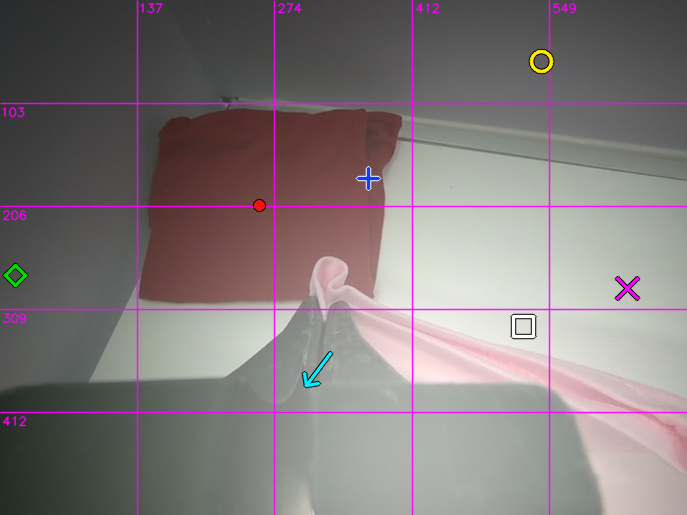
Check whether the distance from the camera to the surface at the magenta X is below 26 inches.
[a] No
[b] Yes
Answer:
[b] Yes
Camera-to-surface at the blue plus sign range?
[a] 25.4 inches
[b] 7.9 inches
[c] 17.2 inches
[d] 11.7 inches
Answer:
[c] 17.2 inches
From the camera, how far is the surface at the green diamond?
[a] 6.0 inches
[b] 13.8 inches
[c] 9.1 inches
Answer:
[b] 13.8 inches
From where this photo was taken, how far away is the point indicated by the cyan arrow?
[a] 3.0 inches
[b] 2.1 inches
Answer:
[a] 3.0 inches
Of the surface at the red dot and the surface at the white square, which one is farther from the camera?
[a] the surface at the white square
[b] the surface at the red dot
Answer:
[b] the surface at the red dot
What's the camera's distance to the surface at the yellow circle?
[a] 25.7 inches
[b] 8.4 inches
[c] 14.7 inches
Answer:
[c] 14.7 inches
